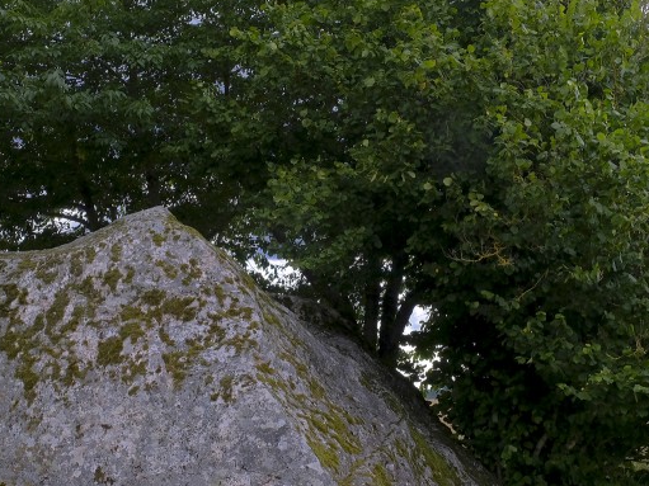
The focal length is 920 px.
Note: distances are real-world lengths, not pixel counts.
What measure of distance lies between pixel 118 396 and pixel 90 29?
748 centimetres

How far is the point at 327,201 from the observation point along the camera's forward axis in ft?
36.1

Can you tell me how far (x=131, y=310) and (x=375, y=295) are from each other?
16.9 ft

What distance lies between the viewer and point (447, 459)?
1033 cm

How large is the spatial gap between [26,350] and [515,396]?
5782 mm

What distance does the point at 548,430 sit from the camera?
35.9 ft

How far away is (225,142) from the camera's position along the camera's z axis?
43.8 feet

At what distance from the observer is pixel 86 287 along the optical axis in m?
9.21

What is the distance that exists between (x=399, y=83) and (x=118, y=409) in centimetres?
496

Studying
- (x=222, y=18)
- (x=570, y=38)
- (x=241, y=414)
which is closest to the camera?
(x=241, y=414)

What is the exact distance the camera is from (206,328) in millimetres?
8815

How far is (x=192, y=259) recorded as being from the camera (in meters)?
9.39

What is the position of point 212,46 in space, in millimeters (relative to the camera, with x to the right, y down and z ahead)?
(-1744, -3060, 14252)

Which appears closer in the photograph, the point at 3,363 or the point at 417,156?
the point at 3,363

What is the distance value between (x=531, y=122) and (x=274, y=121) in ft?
14.1

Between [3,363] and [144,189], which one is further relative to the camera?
[144,189]

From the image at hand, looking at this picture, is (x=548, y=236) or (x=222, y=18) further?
(x=222, y=18)

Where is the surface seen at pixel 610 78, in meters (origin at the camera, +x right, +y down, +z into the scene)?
(3.03, -1.76, 10.10)

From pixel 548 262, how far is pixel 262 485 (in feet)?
13.3

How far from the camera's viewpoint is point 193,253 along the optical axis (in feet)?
31.0

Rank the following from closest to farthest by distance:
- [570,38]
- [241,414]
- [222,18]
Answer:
1. [241,414]
2. [570,38]
3. [222,18]

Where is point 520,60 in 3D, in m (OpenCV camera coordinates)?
(2.02, -1.90, 9.78)

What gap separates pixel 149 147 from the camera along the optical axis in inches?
585
